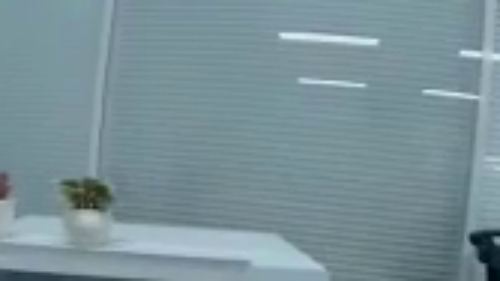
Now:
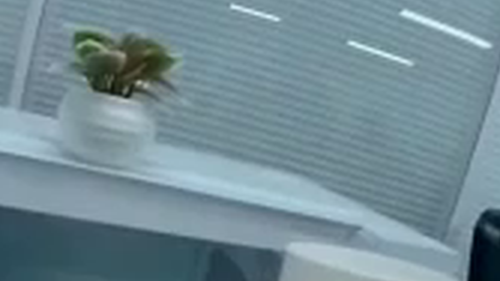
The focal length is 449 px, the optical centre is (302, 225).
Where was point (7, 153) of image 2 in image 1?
[36, 245]
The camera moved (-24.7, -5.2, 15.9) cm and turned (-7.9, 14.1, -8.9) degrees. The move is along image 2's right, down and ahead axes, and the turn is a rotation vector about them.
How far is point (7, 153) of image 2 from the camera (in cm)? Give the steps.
In image 1: (36, 245)
Lens distortion: too large to triangulate
Depth ≈ 23.2 cm
